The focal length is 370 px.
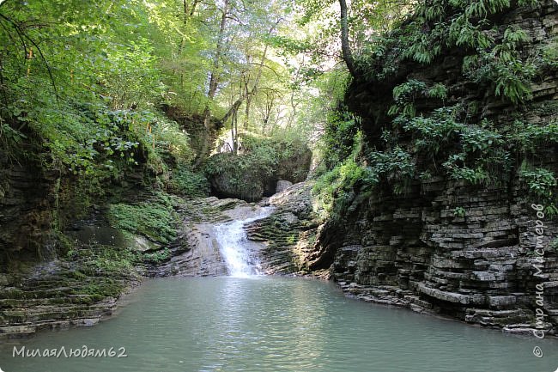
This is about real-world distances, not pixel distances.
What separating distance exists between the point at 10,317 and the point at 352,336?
5769 mm

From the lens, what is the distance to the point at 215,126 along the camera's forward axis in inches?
1147

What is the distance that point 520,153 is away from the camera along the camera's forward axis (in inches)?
301

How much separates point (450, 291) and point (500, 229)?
1.62m

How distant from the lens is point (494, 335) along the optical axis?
20.7 feet

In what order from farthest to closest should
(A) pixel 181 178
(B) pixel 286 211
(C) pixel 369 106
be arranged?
(A) pixel 181 178 > (B) pixel 286 211 > (C) pixel 369 106

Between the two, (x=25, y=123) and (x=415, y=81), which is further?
(x=415, y=81)

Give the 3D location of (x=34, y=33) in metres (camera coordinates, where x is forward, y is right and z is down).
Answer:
(5.58, -3.72, -2.33)

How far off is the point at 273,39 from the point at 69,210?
10.00 m

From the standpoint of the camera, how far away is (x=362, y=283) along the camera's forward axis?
1093 centimetres

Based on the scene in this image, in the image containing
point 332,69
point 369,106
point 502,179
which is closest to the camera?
point 502,179

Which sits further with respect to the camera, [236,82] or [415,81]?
[236,82]

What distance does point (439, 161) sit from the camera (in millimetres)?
8812

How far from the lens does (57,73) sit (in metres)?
5.95

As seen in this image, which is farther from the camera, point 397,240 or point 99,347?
point 397,240

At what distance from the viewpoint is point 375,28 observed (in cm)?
1334

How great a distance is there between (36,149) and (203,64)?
1606cm

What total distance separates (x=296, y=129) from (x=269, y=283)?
1516cm

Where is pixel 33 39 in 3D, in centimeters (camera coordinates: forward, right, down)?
(570, -382, -228)

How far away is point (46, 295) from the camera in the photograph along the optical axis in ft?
24.4

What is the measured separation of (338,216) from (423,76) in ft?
21.0

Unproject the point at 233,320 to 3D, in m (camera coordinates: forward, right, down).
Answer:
(7.48, -0.92, 2.74)

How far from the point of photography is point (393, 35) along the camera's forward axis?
36.7ft
